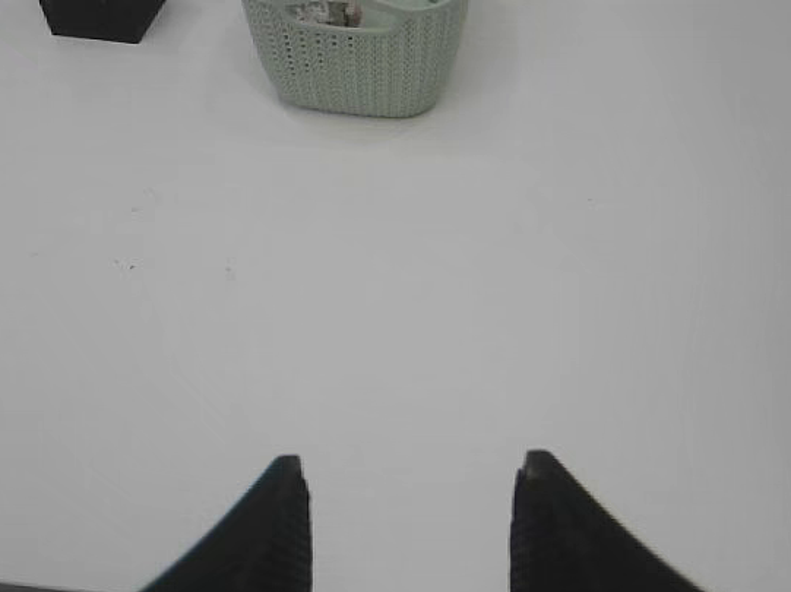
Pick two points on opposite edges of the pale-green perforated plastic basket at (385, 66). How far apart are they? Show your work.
Real size ≈ 13.2 cm
Opposite edges: (260, 58), (453, 58)
Size in the image = 453 - 260 = 193 px
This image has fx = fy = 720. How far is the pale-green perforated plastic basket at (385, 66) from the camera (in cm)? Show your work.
Depth = focal length * real size / size in the image = 720 * 13.2 / 193 = 49.2 cm
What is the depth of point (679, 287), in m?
0.438
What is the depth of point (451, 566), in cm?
33.2
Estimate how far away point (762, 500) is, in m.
0.356
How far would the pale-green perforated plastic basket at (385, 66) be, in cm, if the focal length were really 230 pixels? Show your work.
Depth = focal length * real size / size in the image = 230 * 13.2 / 193 = 15.7 cm
